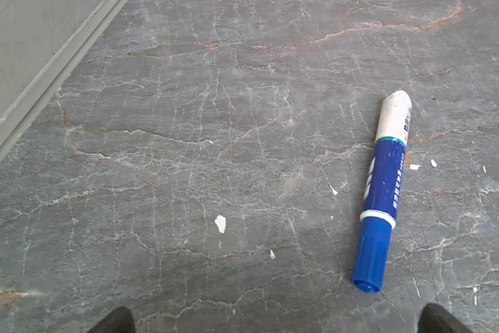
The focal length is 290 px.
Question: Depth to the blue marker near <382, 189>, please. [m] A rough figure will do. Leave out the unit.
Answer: 0.16

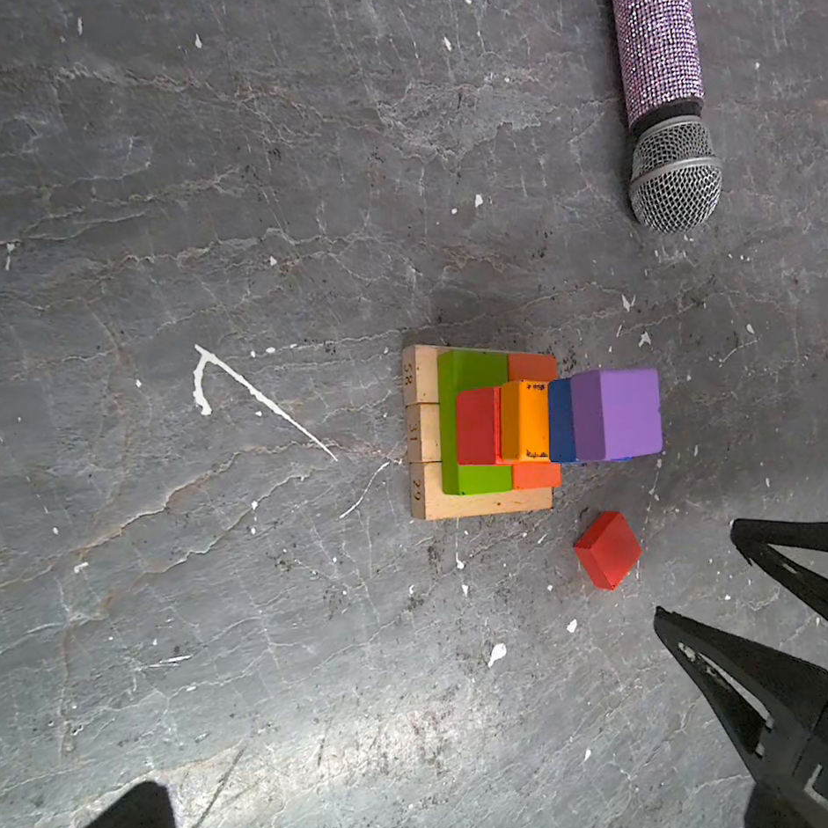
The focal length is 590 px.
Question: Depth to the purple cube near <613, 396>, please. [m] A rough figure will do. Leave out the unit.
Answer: 0.21

